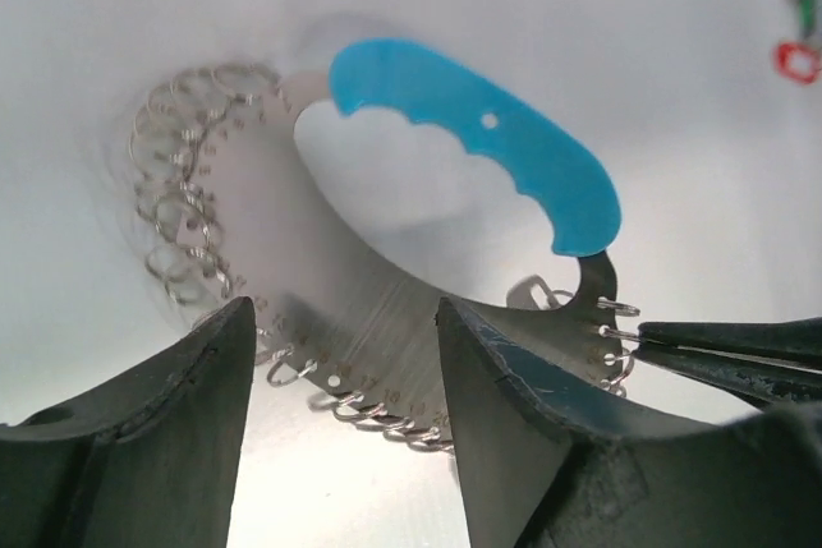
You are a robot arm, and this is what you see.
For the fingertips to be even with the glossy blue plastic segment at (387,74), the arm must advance 4.7 inches.
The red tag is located 17.0 inches from the end effector's fingertips.
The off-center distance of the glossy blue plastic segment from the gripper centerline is 0.7 inches to the right.
